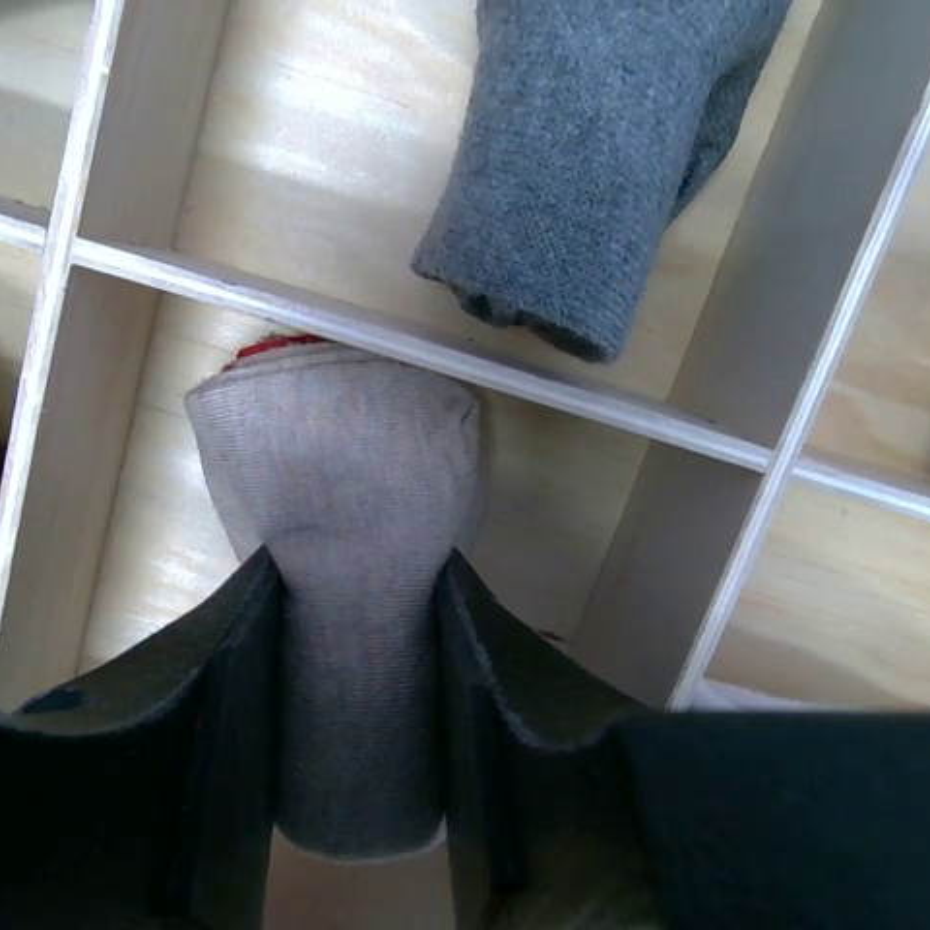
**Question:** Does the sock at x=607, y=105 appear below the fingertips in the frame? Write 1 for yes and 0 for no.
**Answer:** 0

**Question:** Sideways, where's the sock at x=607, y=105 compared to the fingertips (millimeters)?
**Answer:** right 32 mm

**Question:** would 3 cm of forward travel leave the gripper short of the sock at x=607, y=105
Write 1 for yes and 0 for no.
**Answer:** 0

